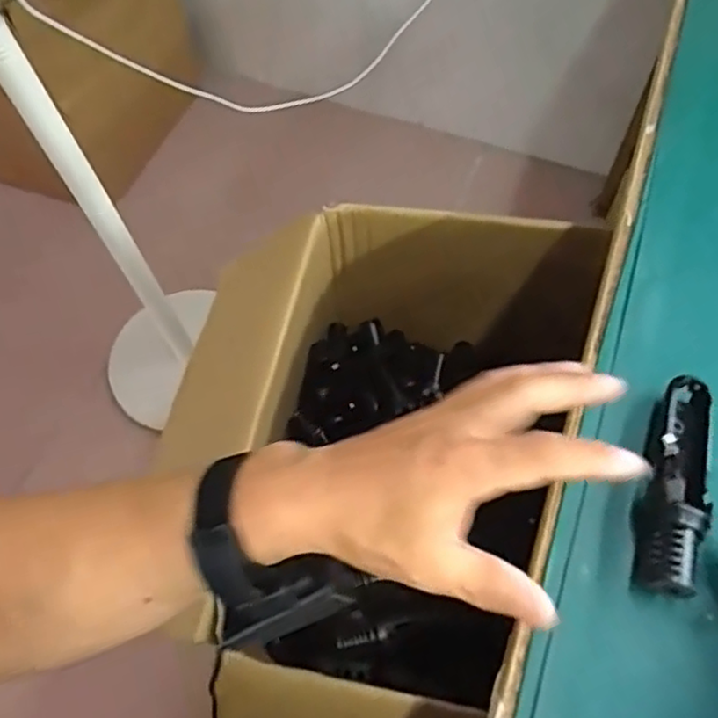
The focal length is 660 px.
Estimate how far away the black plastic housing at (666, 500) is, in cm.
36.4
